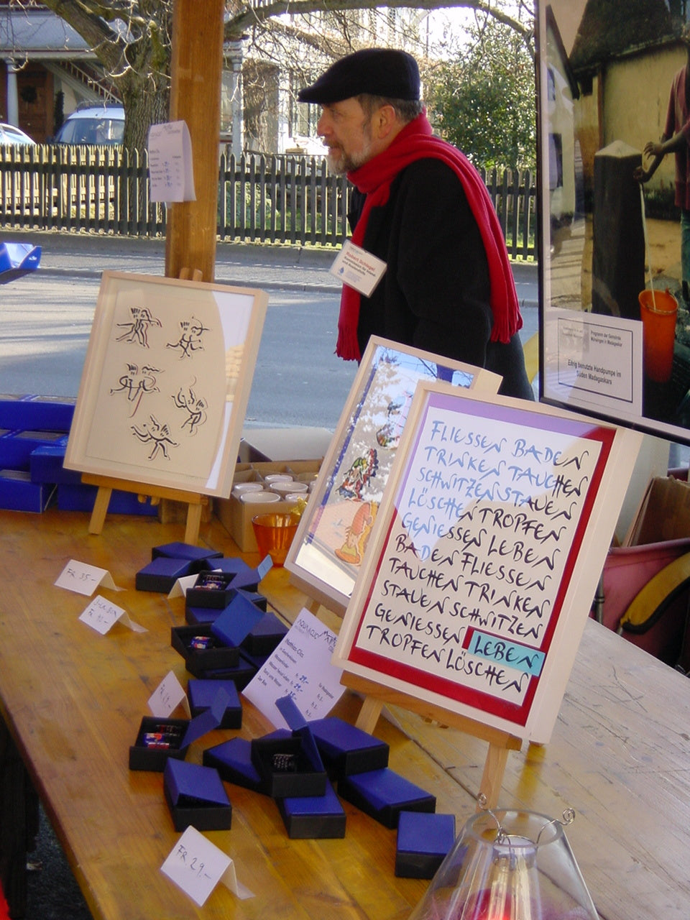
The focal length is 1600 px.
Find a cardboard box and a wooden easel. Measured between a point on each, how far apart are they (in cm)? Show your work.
Cardboard box: pixel (247, 511), depth ≈ 272.5 cm
Wooden easel: pixel (148, 490), depth ≈ 286.6 cm
Gap across the image ≈ 19.0 cm
Depth gap = 286.6 - 272.5 = 14.1 cm
Distance = √(gap across the image² + depth gap²) = √(19.0² + 14.1²) = 23.7 cm
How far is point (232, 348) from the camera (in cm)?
286.2
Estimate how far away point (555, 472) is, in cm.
197.7
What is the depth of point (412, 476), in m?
2.085
